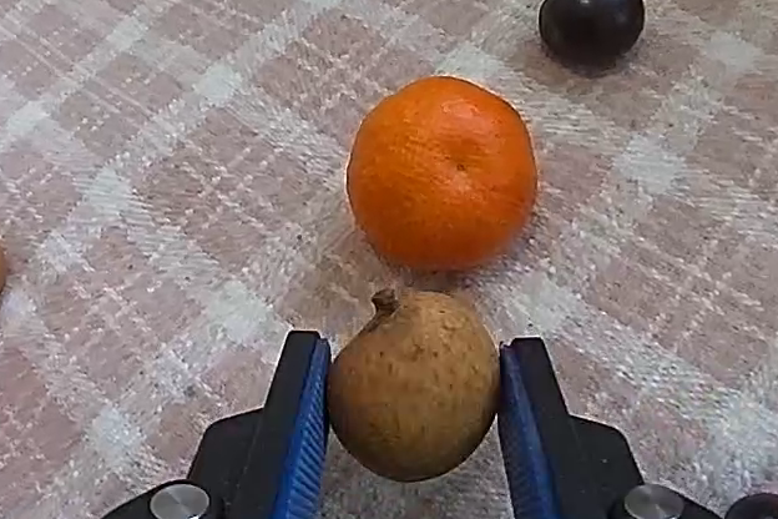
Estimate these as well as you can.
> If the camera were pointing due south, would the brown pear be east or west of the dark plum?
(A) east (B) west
A
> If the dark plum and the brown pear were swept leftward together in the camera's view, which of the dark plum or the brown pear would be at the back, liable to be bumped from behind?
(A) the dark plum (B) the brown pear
A
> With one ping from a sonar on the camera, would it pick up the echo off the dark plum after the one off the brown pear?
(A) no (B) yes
B
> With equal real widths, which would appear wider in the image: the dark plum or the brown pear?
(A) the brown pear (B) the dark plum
A
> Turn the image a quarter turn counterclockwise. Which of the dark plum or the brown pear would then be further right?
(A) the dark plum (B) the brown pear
B
